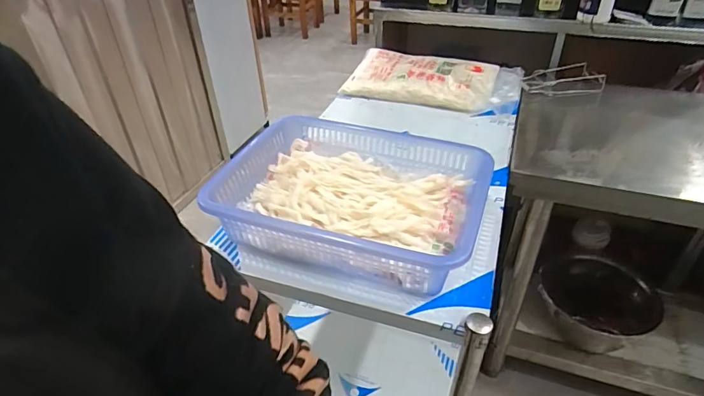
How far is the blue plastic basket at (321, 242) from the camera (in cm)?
69.6
